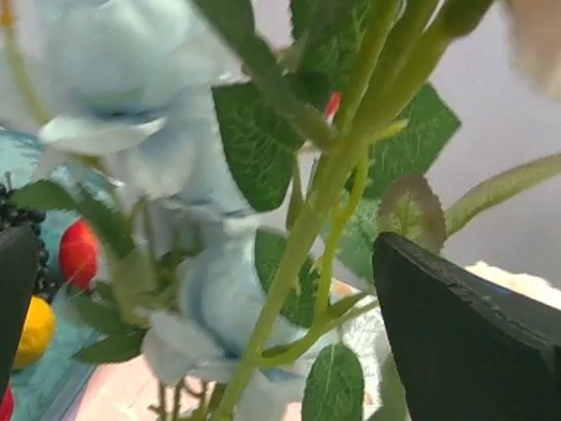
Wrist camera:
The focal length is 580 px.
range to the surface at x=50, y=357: 50.3 cm
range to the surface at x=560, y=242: 86.7 cm
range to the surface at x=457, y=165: 81.5 cm
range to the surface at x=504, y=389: 9.0 cm
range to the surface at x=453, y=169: 82.0 cm
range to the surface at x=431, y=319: 11.6 cm
